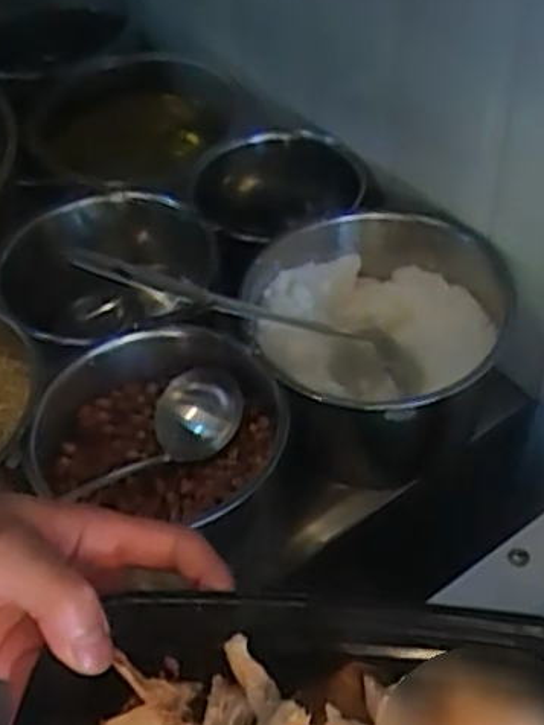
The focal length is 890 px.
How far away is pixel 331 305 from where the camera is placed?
667mm

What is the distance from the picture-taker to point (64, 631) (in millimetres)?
326

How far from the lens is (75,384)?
0.613m

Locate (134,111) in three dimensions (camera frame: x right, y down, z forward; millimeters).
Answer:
(-122, -226, 839)

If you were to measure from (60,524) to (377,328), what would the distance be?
34.9cm

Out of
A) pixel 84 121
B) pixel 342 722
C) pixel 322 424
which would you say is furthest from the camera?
pixel 84 121

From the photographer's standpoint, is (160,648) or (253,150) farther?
(253,150)

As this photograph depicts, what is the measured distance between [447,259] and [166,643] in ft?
1.312

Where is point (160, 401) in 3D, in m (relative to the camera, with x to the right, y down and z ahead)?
(-0.073, 0.026, 0.601)

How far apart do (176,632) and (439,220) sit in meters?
0.397

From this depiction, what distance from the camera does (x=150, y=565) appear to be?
0.360 metres

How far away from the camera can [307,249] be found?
0.634 metres

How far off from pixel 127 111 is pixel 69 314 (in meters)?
0.241

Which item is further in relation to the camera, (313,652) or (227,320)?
(227,320)

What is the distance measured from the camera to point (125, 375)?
0.614 m

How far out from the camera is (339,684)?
12.92 inches

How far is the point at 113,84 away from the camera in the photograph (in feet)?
2.789

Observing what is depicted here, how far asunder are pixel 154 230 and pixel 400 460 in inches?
9.88

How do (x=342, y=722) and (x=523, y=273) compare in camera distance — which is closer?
(x=342, y=722)

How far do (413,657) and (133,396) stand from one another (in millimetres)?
341

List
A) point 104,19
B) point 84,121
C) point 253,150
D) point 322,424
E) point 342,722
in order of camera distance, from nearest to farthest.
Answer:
point 342,722
point 322,424
point 253,150
point 84,121
point 104,19

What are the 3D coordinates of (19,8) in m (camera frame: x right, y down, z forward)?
(-0.263, -0.370, 0.991)

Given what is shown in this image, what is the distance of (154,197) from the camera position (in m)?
0.687
